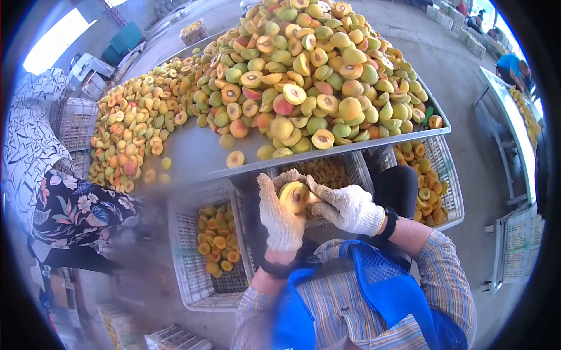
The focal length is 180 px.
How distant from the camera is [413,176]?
405 mm

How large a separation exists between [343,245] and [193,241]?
72.2 cm

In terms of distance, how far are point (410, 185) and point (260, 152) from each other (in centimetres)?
45.9

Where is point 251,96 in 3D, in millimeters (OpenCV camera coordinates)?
(-70, -236, 508)

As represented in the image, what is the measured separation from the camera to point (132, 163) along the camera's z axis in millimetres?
637

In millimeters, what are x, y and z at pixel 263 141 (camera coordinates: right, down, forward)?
(-41, -114, 634)

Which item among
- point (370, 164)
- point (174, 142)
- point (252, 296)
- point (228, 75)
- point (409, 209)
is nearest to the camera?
point (252, 296)

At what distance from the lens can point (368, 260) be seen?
0.265m

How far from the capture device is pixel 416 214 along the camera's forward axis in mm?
621

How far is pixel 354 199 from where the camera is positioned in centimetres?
29.0

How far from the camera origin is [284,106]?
1.550ft

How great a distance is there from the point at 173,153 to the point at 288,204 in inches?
22.72

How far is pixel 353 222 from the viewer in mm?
283

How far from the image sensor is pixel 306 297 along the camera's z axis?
0.253 metres

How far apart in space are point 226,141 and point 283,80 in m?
0.275

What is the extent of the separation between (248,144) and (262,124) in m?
0.102

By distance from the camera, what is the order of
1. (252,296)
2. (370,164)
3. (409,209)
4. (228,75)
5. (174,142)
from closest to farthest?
(252,296), (409,209), (228,75), (174,142), (370,164)

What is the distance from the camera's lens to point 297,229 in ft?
0.992

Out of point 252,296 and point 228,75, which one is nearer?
point 252,296

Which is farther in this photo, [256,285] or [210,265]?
[210,265]

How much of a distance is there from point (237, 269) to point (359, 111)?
2.882ft

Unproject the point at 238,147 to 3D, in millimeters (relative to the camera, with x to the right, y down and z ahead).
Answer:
(-125, -89, 602)

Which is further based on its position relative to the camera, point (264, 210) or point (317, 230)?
point (317, 230)
